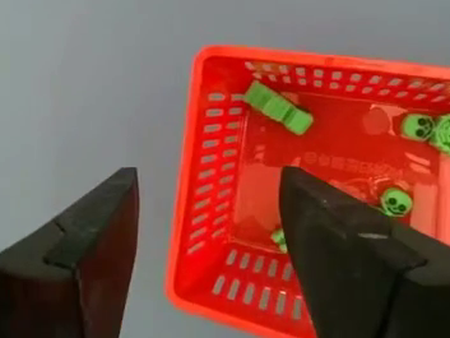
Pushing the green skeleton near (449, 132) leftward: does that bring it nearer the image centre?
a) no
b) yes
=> b)
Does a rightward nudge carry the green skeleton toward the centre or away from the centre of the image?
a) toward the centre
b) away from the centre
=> b)
